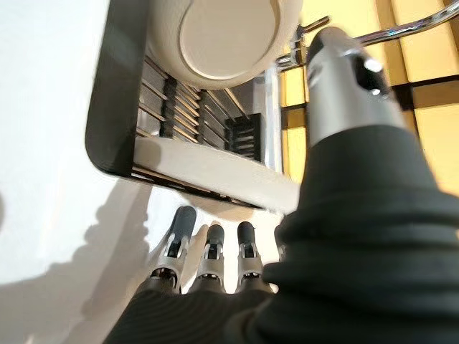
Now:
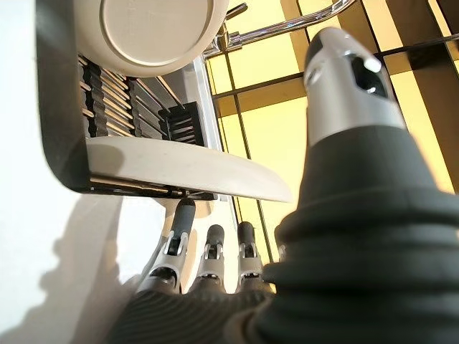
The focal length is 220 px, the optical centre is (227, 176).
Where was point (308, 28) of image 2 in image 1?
[402, 39]
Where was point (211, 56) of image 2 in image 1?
[286, 69]
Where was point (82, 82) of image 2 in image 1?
[160, 92]
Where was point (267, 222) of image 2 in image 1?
hidden
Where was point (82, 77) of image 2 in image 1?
[161, 89]
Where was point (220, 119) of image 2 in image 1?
[286, 131]
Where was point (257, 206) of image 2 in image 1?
hidden
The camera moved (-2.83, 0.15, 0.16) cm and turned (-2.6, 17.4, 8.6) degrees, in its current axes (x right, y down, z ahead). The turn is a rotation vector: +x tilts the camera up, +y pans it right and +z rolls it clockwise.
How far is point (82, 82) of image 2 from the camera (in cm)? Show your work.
Same point in image 1: (160, 92)
Lens distortion: small
With the camera's turn undone = (160, 92) rotated by (2.6, -17.4, -8.6) degrees = (58, 84)
Shift in x = 58 − 82 = -24 px
Pixels from centre = 58 − 227 = -169 px
Depth = (focal length × move right − pixels from centre × move ahead) ÷ shift = (220 × (-2.83) − (-169) × 0.16) ÷ (-24) = (-622.6 − (-27.04)) ÷ (-24) = -595.56 ÷ (-24) = 24.8 cm
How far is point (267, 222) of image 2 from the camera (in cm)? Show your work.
Same point in image 1: hidden, so can't triangulate
Estimated depth ≈ 57.5 cm
